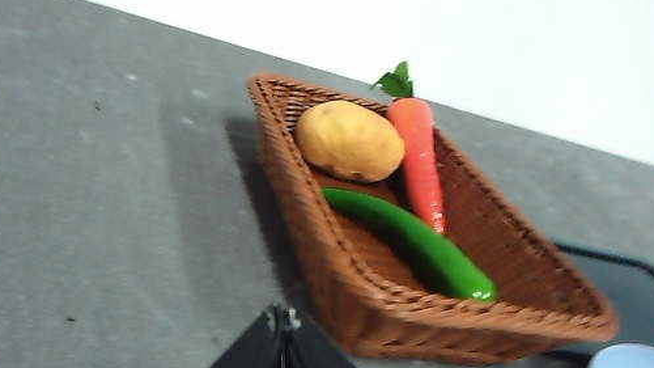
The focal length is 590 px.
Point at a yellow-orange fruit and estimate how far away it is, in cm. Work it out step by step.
Pixel: (349, 142)
Endpoints: (299, 119), (399, 164)
Apparent span = √((399 − 299)² + (164 − 119)²) = 110 px
Real span ≈ 9.1 cm
Distance = focal length × real span / apparent span = 590 × 9.1 / 110 = 48.8 cm
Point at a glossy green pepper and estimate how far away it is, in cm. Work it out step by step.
Pixel: (411, 244)
Endpoints: (399, 254), (424, 224)
Apparent span = √((424 − 399)² + (254 − 224)²) = 39 px
Real span ≈ 2.7 cm
Distance = focal length × real span / apparent span = 590 × 2.7 / 39 = 40.8 cm
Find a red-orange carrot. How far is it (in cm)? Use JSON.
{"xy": [420, 157], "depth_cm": 49.8}
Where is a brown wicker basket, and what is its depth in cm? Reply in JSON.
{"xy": [378, 295], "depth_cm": 28.6}
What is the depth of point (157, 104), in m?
0.52
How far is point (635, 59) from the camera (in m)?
0.90
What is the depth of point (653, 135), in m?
1.00
